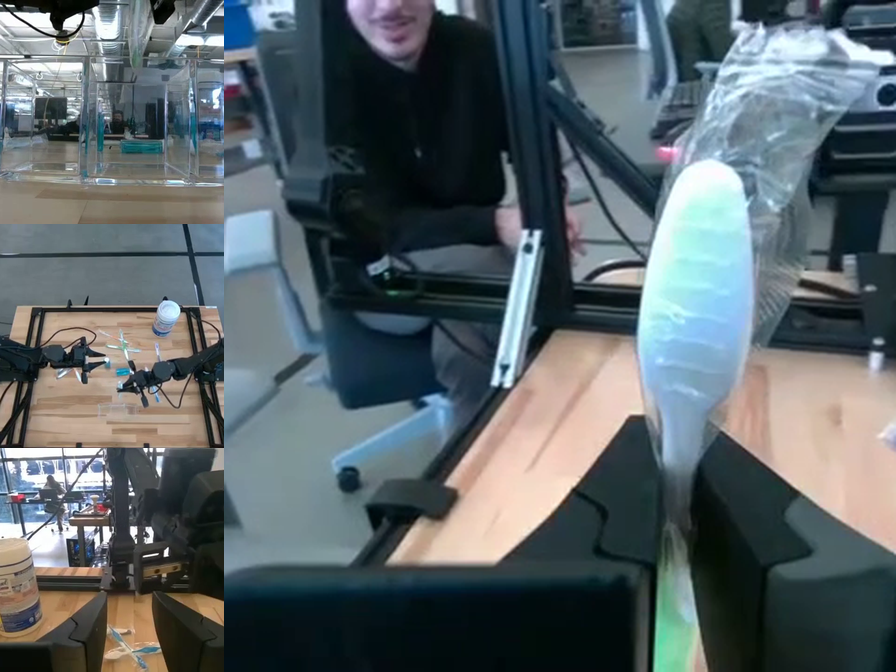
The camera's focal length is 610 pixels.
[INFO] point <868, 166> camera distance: 0.183 m
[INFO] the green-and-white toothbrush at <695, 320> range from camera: 0.078 m
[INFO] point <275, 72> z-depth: 1.339 m
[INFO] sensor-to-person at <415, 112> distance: 1.015 m
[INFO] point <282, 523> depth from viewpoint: 1.577 m
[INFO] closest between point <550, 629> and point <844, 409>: Point <550, 629>
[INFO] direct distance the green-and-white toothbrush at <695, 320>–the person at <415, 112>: 1.036 m
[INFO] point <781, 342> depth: 0.547 m
